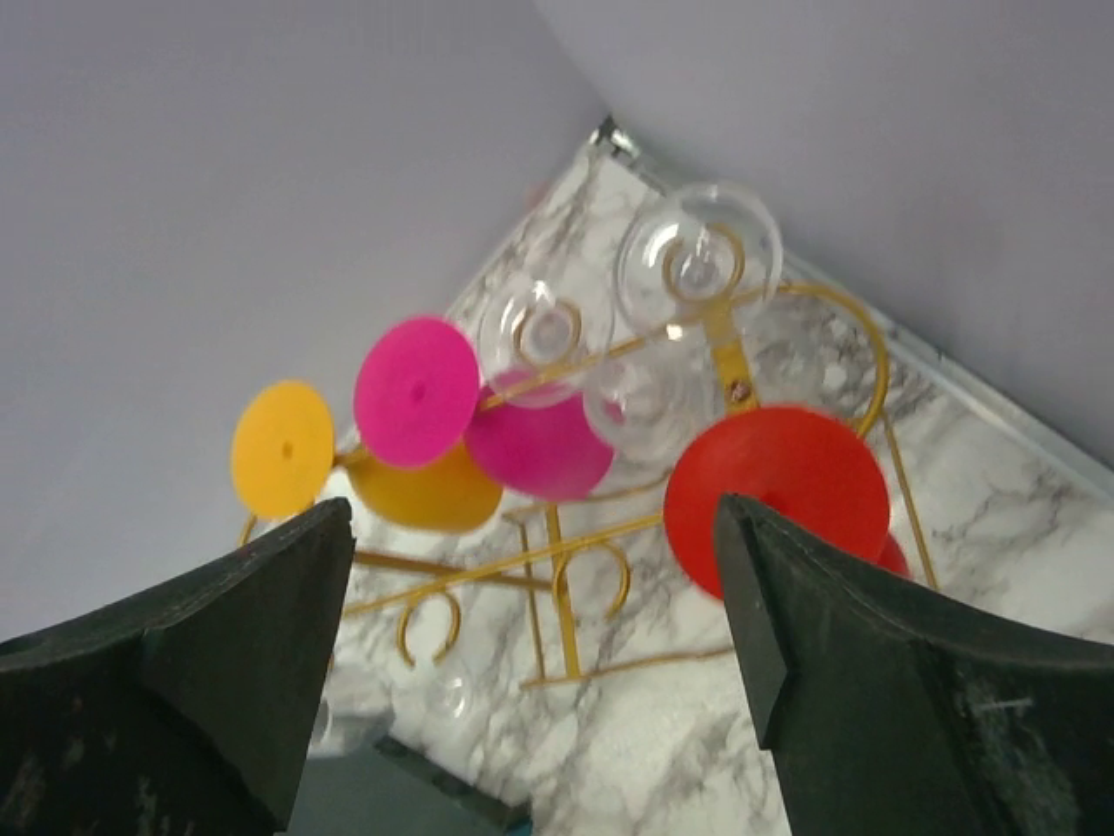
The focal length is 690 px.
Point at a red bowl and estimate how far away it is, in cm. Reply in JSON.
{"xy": [791, 457], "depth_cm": 23.5}
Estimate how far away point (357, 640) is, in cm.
73.6
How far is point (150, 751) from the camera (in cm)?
7.6
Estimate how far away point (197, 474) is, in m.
0.727
